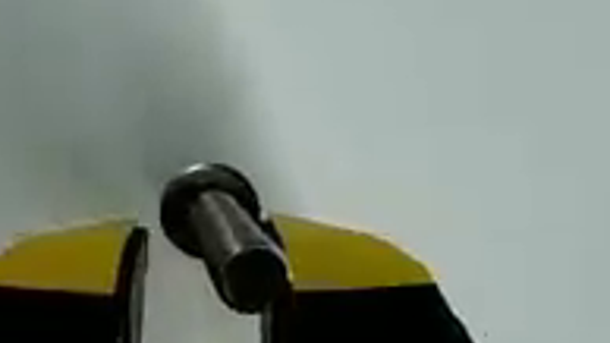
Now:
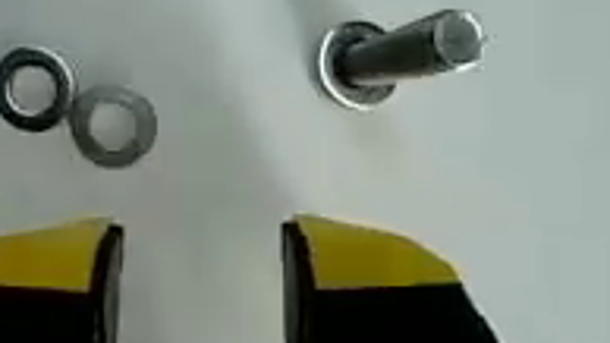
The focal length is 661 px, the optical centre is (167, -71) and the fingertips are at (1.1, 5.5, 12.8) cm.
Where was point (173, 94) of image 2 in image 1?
[4, 196]
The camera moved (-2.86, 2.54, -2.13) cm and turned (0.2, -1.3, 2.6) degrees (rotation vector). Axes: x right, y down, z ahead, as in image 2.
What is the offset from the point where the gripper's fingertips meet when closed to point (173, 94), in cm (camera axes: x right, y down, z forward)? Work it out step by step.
Match in image 1: (4, 196)
Lens distortion: too large to triangulate
Depth ≈ 14.8 cm
Right of the camera = (x - centre x) × depth / focal length = (173 - 167) × 14.8 / 661 = 0.1 cm
Down from the camera = (y - centre y) × depth / focal length = (94 - (-71)) × 14.8 / 661 = 3.7 cm
From the fingertips = (right, down, depth) - fingertips = (0.1, 3.7, 14.8) - (1.1, 5.5, 12.8) = (-1.0, -1.8, 2.0) cm
Between the fingers? no
